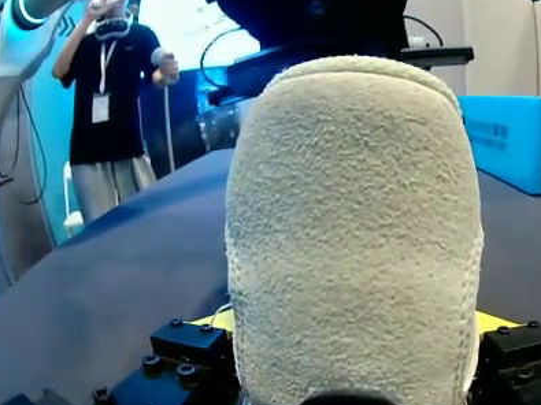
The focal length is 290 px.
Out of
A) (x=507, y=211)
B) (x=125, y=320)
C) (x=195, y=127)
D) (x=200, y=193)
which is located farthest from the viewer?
(x=195, y=127)

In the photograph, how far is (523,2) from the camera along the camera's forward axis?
1.10 metres

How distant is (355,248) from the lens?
58 mm

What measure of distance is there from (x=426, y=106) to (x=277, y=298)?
5.8cm

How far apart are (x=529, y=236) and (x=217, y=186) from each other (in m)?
0.45

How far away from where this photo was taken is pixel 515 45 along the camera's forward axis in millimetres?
1229

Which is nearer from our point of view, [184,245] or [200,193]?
[184,245]

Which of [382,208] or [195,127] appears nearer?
[382,208]

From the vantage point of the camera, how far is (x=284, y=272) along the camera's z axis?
6.4cm

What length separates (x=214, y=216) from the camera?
349 millimetres

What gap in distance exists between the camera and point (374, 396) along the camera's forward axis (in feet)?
0.17

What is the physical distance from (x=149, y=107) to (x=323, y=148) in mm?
1915

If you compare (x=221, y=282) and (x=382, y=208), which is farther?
(x=221, y=282)

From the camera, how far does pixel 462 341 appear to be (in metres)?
0.05

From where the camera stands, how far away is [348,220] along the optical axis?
60 millimetres

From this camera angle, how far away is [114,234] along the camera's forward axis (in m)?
0.33

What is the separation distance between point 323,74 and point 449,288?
5.9cm

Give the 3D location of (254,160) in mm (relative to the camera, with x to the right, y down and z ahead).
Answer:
(-4, -10, 71)

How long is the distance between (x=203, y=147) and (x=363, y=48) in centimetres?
221.8

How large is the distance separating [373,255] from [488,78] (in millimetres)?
1995

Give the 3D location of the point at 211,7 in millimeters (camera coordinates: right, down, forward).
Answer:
(-470, -1205, 1517)

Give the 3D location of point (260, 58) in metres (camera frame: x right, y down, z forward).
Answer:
(-0.008, -0.067, 0.124)

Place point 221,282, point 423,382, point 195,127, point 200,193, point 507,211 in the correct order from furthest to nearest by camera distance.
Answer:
point 195,127
point 200,193
point 507,211
point 221,282
point 423,382
